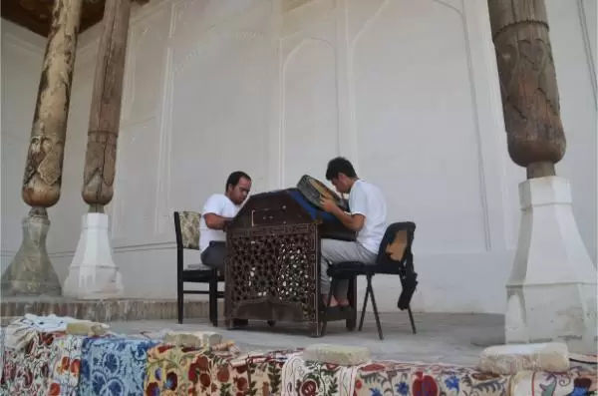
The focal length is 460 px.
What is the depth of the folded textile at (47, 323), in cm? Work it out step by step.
Edges: (13, 320), (75, 321)
Real size ≈ 33.1 cm
Size in the image = √((75 - 13)² + (321 - 320)²) = 62 px
Depth = focal length × real size / size in the image = 460 × 33.1 / 62 = 245.6 cm
